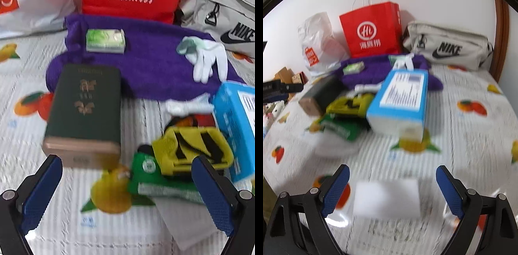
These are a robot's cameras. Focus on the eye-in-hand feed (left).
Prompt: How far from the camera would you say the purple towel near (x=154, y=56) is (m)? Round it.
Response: about 0.36 meters

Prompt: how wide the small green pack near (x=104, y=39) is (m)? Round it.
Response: about 0.08 meters

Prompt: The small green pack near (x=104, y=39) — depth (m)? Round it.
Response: about 0.33 meters

